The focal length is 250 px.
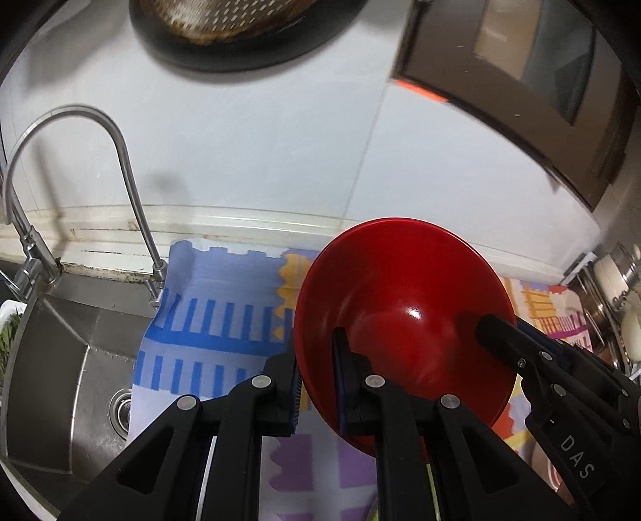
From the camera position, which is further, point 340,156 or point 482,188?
point 482,188

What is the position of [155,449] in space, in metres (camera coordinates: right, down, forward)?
(-0.045, 0.049, 0.044)

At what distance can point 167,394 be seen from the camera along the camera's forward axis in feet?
0.611

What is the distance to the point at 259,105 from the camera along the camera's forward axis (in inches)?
7.67

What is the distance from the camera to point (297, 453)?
7.08 inches

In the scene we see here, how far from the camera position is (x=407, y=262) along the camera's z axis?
0.136 meters

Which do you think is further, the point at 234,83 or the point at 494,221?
the point at 494,221

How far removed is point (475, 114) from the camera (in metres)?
0.220

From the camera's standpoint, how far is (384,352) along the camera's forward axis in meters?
0.138

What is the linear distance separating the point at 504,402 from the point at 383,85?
0.870 ft

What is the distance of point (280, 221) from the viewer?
0.308 metres

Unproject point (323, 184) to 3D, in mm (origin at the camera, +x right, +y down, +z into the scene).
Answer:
(8, -101, 274)

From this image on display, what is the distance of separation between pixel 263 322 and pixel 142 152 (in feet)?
0.819

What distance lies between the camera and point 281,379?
78 mm

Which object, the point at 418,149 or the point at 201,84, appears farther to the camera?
the point at 418,149

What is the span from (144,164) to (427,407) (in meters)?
0.339

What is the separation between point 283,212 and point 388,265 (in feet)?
0.647

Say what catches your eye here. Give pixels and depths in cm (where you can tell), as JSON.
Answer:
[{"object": "steel sink", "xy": [60, 361]}, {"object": "curved tap", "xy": [123, 159], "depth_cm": 13.1}, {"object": "dark cabinet", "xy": [541, 80]}, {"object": "red bowl", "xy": [405, 305], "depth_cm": 14.6}]
